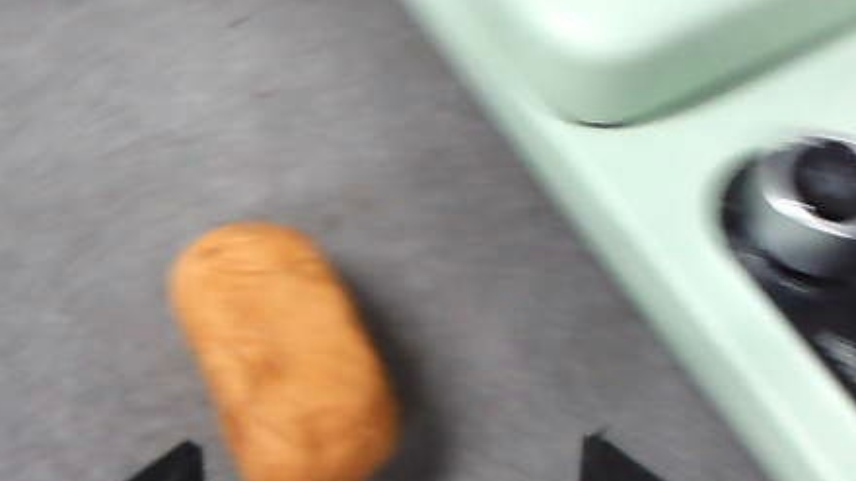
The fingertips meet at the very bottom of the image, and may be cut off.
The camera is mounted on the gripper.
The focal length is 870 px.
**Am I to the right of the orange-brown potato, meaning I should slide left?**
Yep

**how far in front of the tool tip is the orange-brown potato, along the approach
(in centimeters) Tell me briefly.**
Roughly 10.3 centimeters.

